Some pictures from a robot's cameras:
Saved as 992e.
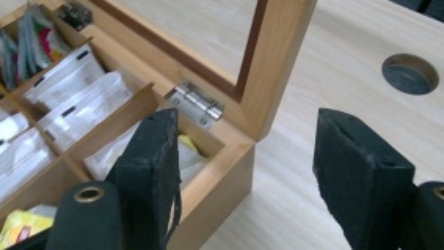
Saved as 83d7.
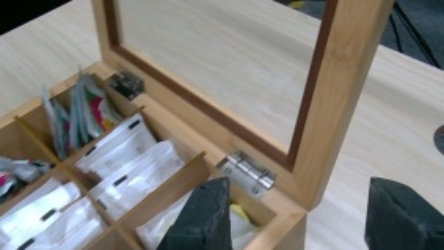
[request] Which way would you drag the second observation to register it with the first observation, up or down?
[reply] Up.
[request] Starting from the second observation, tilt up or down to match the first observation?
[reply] Down.
